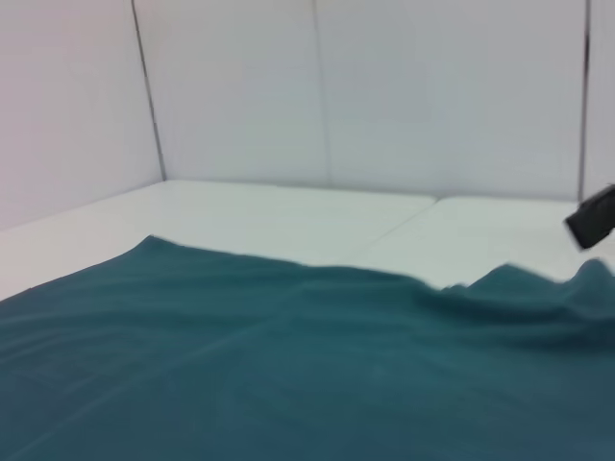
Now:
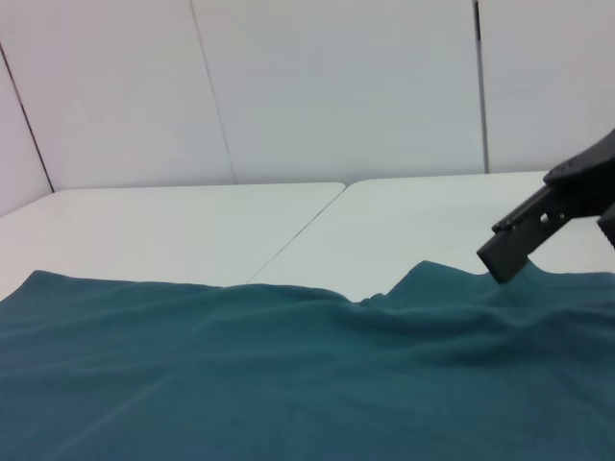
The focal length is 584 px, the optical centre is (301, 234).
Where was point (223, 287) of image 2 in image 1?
[315, 265]
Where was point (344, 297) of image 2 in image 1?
[427, 282]
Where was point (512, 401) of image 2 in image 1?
[579, 379]
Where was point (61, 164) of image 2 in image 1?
[175, 155]
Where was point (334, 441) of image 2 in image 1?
[409, 388]
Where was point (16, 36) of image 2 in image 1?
[155, 37]
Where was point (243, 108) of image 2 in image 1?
[348, 118]
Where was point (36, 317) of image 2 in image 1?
[149, 270]
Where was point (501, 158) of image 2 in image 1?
[594, 189]
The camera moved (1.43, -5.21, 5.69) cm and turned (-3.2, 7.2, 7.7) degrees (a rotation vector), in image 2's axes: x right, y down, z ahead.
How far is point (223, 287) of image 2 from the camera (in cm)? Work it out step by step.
Same point in image 1: (315, 265)
Lens distortion: small
Corrected for the turn = (315, 265) rotated by (3.2, -7.2, -7.7) degrees = (243, 235)
Disparity in y = 235 − 287 = -52 px
Pixels from centre = 235 − 234 = 1 px
Depth = (focal length × move down − pixels from centre × move ahead) ÷ disparity = (584 × (-5.21) − 1 × 5.69) ÷ (-52) = (-3042.64 − 5.69) ÷ (-52) = -3048.33 ÷ (-52) = 58.6 cm
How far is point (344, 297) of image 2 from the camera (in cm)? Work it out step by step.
Same point in image 1: (427, 282)
Lens distortion: small
Corrected for the turn = (427, 282) rotated by (3.2, -7.2, -7.7) degrees = (355, 237)
Disparity in y = 237 − 297 = -60 px
Pixels from centre = 237 − 234 = 3 px
Depth = (focal length × move down − pixels from centre × move ahead) ÷ disparity = (584 × (-5.21) − 3 × 5.69) ÷ (-60) = (-3042.64 − 17.07) ÷ (-60) = -3059.71 ÷ (-60) = 51.0 cm
